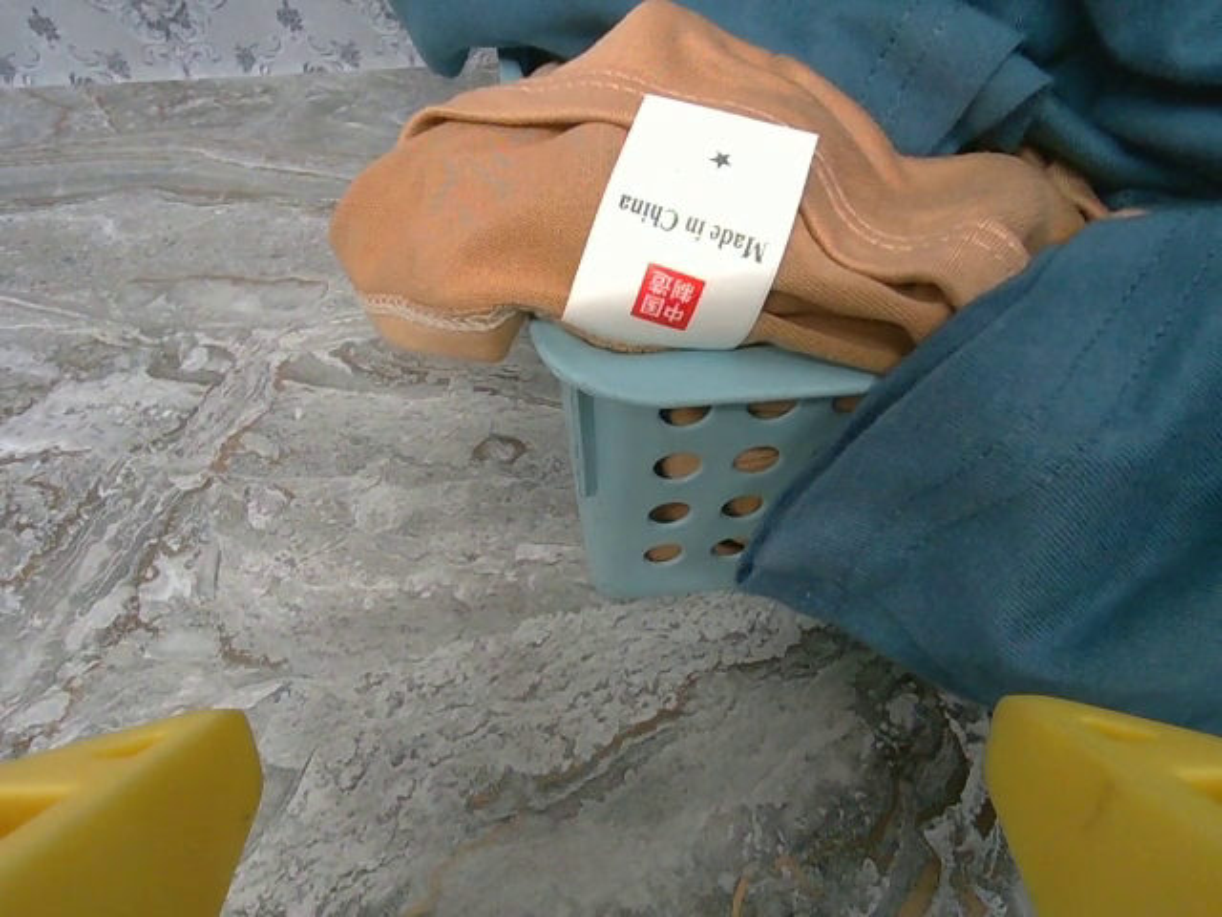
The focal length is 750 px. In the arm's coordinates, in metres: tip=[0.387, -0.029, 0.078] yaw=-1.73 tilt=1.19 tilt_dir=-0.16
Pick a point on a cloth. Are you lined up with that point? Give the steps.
Cloth: at (1007, 524)
Going straight down, the gripper lands at: (616, 875)
Gap right in the image ≈ 0.048 m
Gap up in the image ≈ 0.020 m
Image right, in the arm's axes = (cos(yaw), sin(yaw)) = (cos(-1.73), sin(-1.73)) = (-0.159, -0.987)
Image up, in the arm's axes = (-sin(yaw), cos(yaw)) = (0.987, -0.159)
Move = gap right · image right + gap up · image up = 0.048 · (-0.159, -0.987) + 0.020 · (0.987, -0.159) = (0.012, -0.051) m
Target = tip + move = (0.387, -0.029) + (0.012, -0.051) = (0.399, -0.080) m
Length of the move = √(0.012² + (-0.051)²) = 0.052 m
Lined up (within 0.02 m)? 0.052 ≥ 0.02, so no
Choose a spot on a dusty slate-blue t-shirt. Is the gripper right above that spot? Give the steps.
Dusty slate-blue t-shirt: at (1007, 77)
Going straight down, the gripper lands at: (616, 875)
Gap right in the image ≈ 0.067 m
Gap up in the image ≈ 0.098 m
Image right, in the arm's axes = (cos(yaw), sin(yaw)) = (cos(-1.73), sin(-1.73)) = (-0.159, -0.987)
Image up, in the arm's axes = (-sin(yaw), cos(yaw)) = (0.987, -0.159)
Move = gap right · image right + gap up · image up = 0.067 · (-0.159, -0.987) + 0.098 · (0.987, -0.159) = (0.086, -0.082) m
Target = tip + move = (0.387, -0.029) + (0.086, -0.082) = (0.473, -0.111) m
Length of the move = √(0.086² + (-0.082)²) = 0.119 m
Lined up (within 0.02 m)? 0.119 ≥ 0.02, so no
